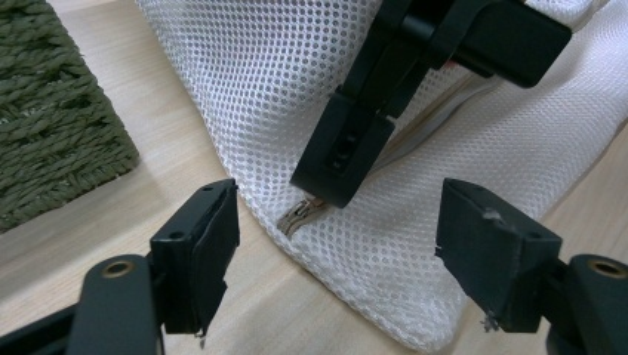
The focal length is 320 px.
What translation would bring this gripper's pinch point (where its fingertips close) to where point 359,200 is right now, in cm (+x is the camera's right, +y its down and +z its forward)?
(1.1, 0.3, 3.7)

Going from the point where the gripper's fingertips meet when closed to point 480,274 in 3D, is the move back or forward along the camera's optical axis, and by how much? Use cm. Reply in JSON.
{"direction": "back", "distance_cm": 3.9}

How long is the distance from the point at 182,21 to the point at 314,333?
159mm

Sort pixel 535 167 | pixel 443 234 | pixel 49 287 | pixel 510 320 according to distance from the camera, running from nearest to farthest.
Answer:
pixel 510 320
pixel 443 234
pixel 49 287
pixel 535 167

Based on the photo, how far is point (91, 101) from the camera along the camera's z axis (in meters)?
0.135

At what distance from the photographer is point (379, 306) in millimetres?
119

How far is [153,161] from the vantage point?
0.567 ft

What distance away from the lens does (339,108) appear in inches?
4.18

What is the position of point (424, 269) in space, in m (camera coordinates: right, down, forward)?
(0.043, 0.036, 0.124)

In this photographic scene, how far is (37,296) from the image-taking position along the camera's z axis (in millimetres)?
123

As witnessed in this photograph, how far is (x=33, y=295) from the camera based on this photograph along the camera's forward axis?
0.123 metres

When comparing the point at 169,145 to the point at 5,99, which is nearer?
the point at 5,99

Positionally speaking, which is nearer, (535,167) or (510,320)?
(510,320)

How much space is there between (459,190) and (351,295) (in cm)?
6.1

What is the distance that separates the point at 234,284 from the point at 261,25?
11.0 centimetres

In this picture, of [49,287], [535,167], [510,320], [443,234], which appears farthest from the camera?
[535,167]

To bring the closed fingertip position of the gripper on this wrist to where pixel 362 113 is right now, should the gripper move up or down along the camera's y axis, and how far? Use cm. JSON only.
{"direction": "up", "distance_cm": 2.9}

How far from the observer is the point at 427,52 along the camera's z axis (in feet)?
0.300

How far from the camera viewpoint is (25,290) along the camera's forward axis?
0.124 m

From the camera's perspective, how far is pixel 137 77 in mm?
228

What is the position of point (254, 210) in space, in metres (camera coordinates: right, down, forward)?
(-0.028, 0.015, 0.149)

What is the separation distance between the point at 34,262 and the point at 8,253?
0.014m

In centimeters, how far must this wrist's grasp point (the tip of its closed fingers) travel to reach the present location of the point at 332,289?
3.9

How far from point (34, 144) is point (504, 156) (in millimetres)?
226

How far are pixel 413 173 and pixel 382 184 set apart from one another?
2.0 centimetres

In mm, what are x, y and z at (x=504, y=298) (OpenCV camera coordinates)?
(40, 25, 67)
